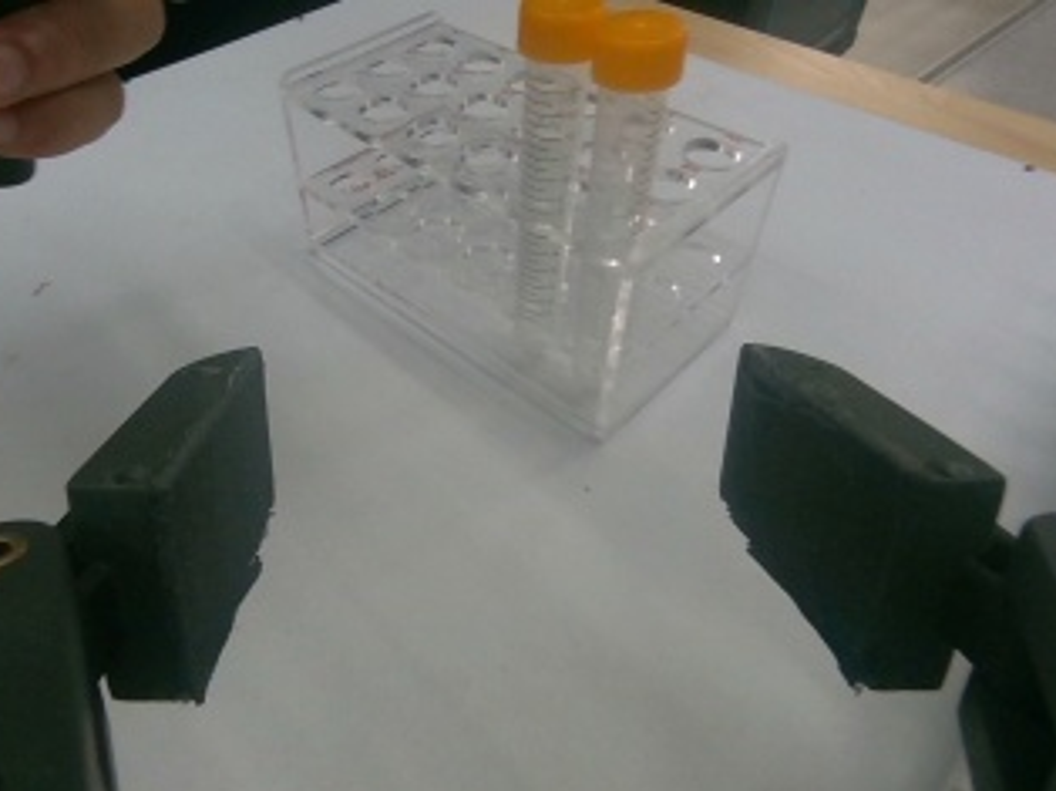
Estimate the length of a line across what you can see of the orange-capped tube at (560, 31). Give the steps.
True size ≈ 1.8 cm
Opposite edges: (519, 31), (596, 31)
Size in pixels = 596 − 519 = 77 px
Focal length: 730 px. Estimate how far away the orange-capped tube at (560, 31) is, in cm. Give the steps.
Depth = focal length × true size ÷ size in pixels = 730 × 1.8 ÷ 77 = 17.1 cm
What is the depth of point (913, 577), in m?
0.07
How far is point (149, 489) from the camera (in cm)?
6.9
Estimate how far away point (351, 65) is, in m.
0.27
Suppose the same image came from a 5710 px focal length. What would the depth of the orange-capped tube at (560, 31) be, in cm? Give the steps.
Depth = focal length × true size ÷ size in pixels = 5710 × 1.8 ÷ 77 = 133.5 cm
